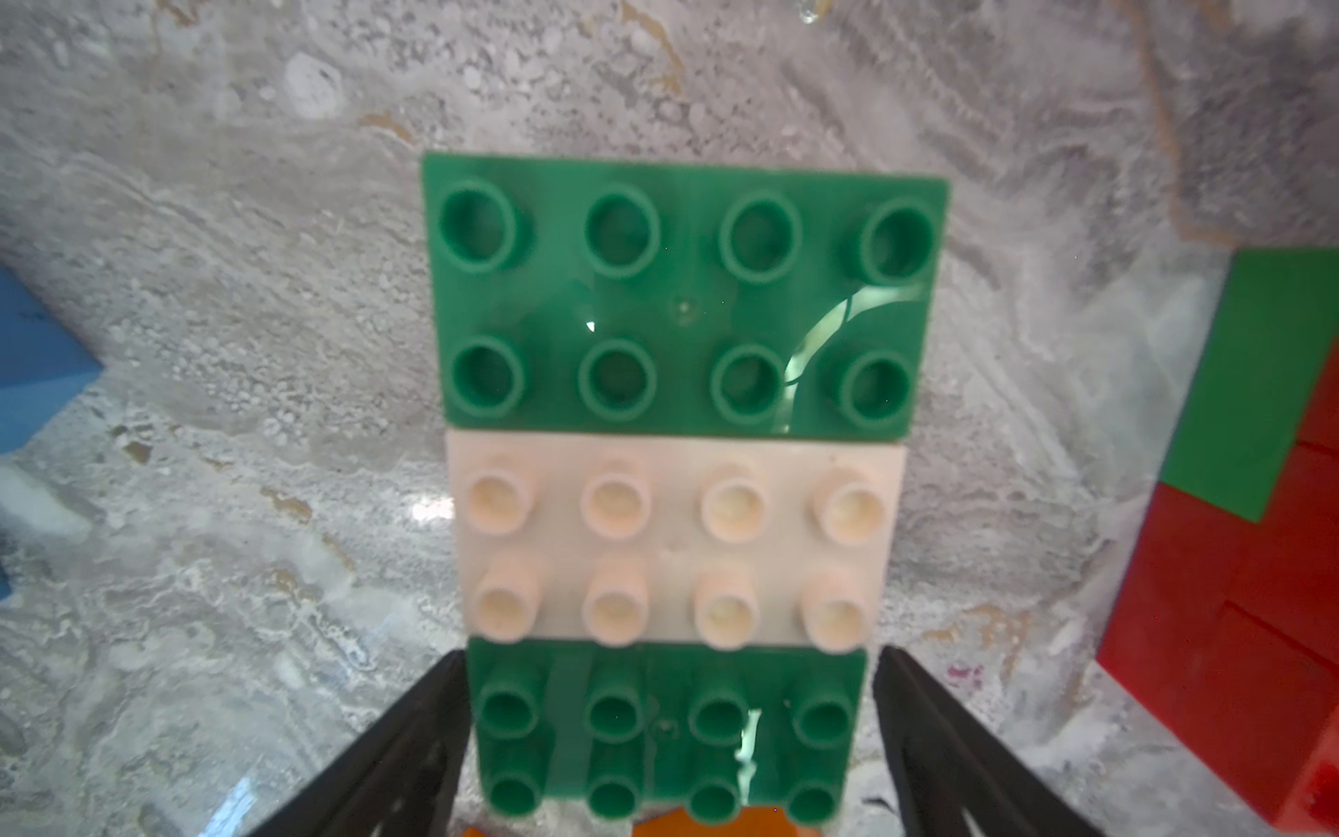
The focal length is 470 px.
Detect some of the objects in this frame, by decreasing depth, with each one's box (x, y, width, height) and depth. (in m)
red toy brick: [1097, 484, 159, 243]; 0.101 m
white toy brick: [447, 428, 459, 225]; 0.068 m

